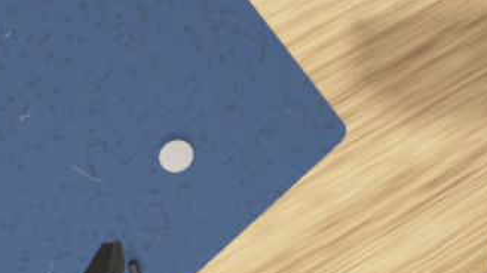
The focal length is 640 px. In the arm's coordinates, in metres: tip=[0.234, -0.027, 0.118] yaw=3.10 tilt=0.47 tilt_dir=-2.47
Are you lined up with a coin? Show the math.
Coin: at (175, 155)
Where the gripper would land: (146, 51)
Offset right in the image ≈ 0.013 m
Offset up in the image ≈ -0.061 m
Image right, in the arm's axes = (cos(yaw), sin(yaw)) = (cos(3.10), sin(3.10)) = (-0.999, 0.042)
Image up, in the arm's axes = (-sin(yaw), cos(yaw)) = (-0.042, -0.999)
Move = offset right × image right + offset up × image up = 0.013 × (-0.999, 0.042) + (-0.061) × (-0.042, -0.999) = (-0.010, 0.061) m
Target = tip + move = (0.234, -0.027) + (-0.010, 0.061) = (0.224, 0.034) m
Distance to move = √((-0.010)² + 0.061²) = 0.062 m
Lined up (within 0.02 m)? 0.062 ≥ 0.02, so no
